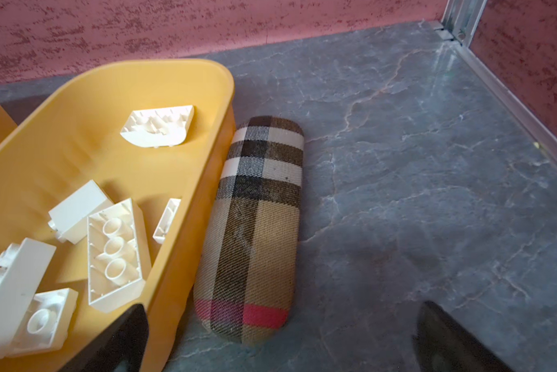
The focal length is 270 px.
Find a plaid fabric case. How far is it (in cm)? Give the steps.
Location: (259, 222)
Endpoints: (233, 341), (278, 117)
Size in the image = √((278 − 233)² + (341 − 117)²) = 228 px
True size ≈ 15.4 cm
Depth = focal length × true size / size in the image = 270 × 15.4 / 228 = 18.2 cm
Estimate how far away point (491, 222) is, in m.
0.193
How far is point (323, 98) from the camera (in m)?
0.295
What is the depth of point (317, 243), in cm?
19.7
